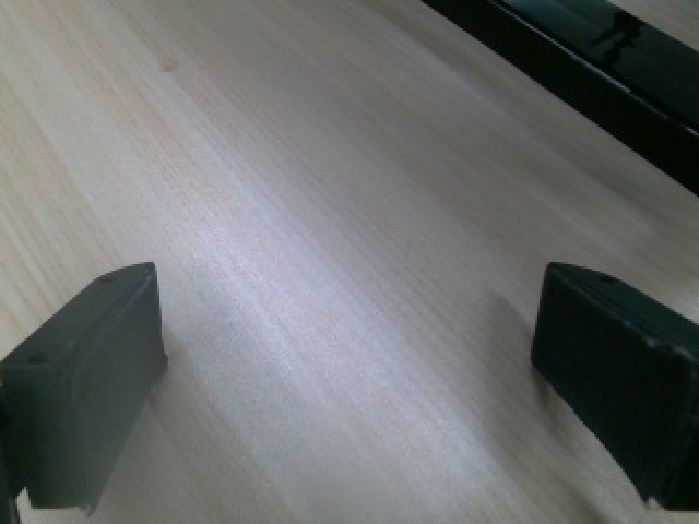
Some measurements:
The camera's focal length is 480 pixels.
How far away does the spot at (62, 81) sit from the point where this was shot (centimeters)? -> 13.7
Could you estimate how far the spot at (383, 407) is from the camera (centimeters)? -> 9.8
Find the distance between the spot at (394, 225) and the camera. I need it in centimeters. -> 11.9
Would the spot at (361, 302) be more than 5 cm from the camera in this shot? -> yes
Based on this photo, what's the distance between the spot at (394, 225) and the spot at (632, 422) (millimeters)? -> 65
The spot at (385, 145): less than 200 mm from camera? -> yes
